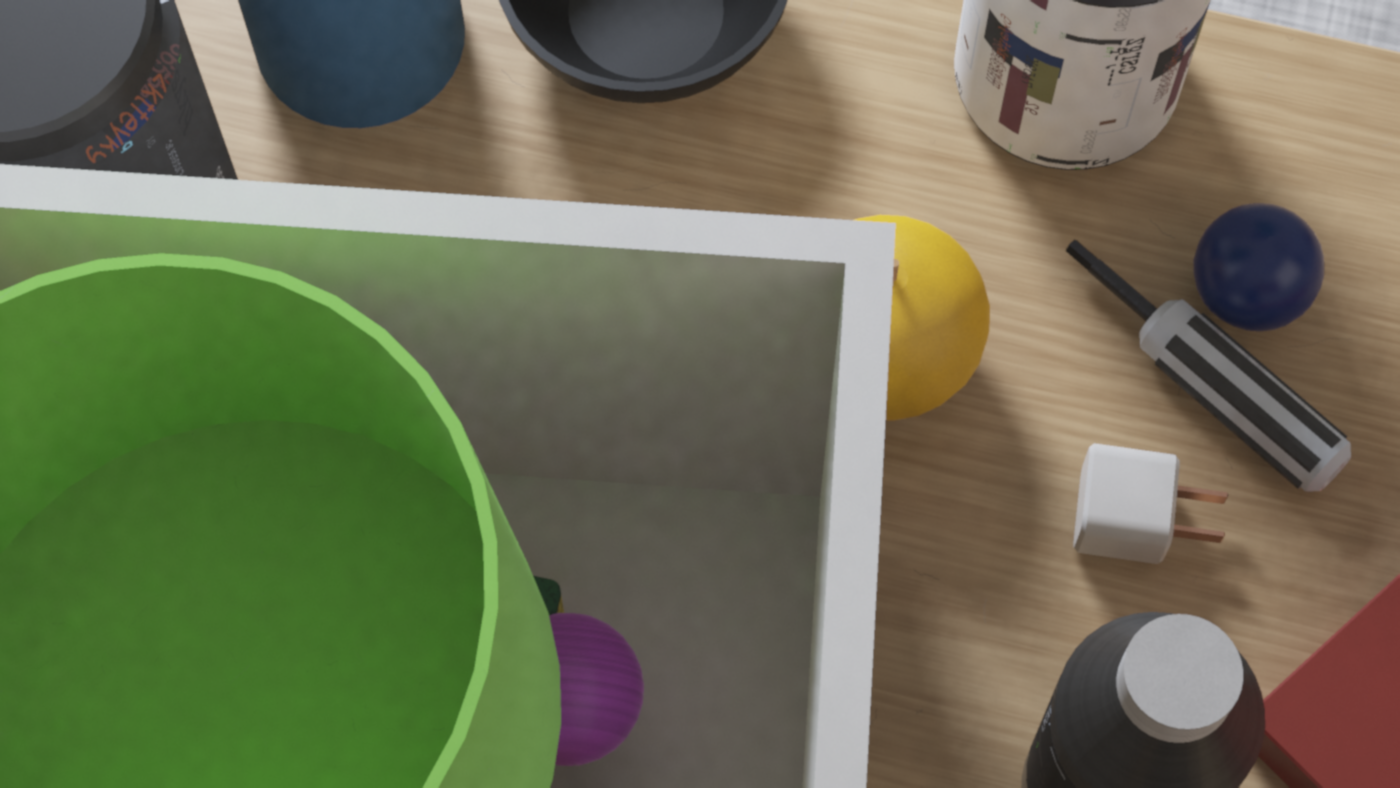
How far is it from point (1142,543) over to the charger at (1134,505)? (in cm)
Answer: 1.2 cm.
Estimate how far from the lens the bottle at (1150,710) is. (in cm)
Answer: 67.4 cm.
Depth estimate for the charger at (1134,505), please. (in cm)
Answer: 79.9 cm.
